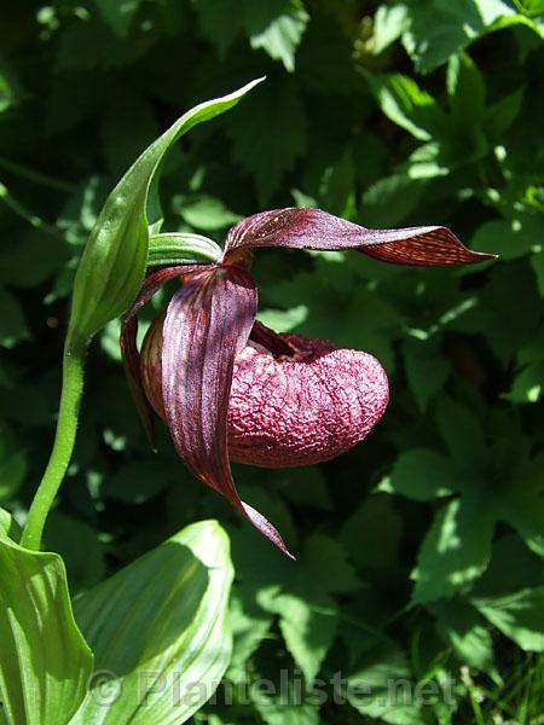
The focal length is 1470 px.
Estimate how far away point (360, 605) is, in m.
0.441
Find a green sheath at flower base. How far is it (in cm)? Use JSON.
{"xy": [129, 231], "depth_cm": 28.7}
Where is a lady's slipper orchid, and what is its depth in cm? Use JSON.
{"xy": [259, 364], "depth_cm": 29.8}
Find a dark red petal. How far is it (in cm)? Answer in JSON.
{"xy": [208, 376], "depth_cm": 28.7}
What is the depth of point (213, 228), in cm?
43.9
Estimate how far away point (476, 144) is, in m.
0.402
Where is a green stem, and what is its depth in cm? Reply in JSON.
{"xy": [59, 446], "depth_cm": 31.0}
